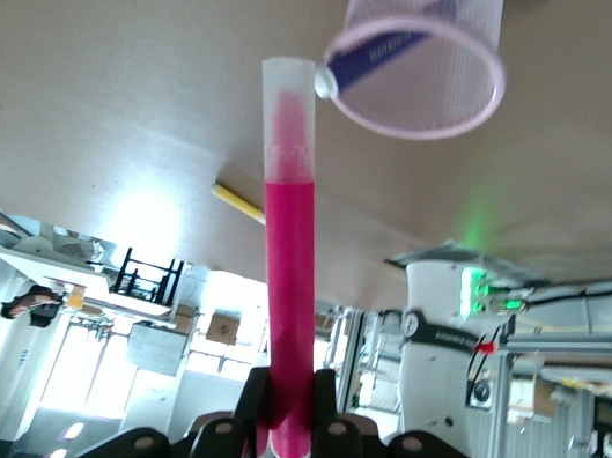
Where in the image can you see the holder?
(425, 41)

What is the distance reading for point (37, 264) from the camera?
7.461 ft

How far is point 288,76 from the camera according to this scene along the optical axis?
0.401 feet

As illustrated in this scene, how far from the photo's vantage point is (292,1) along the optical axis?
31.2cm

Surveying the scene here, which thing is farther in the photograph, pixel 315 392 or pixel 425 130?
pixel 425 130

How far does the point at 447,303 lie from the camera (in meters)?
0.719

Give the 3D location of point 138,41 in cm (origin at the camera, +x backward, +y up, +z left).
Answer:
(-39.3, 16.3, 14.5)

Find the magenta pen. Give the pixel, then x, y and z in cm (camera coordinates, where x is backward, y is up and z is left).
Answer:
(289, 242), at (-13.2, -0.4, 0.5)

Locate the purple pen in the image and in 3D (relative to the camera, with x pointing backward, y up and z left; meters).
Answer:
(385, 46), at (-0.211, 0.086, -0.038)

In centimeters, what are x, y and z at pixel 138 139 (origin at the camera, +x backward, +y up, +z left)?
(-58.4, 11.5, 21.5)

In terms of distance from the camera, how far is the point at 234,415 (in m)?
0.125

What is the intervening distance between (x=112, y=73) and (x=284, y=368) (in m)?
0.413

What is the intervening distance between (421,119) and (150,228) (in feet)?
2.865

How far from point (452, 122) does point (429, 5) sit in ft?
0.220

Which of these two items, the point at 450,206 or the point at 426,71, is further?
the point at 450,206

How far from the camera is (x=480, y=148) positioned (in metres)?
0.425

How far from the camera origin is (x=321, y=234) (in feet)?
2.578

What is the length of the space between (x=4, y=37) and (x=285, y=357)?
465mm

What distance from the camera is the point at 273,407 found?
14.6 centimetres

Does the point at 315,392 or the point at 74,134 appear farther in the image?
the point at 74,134
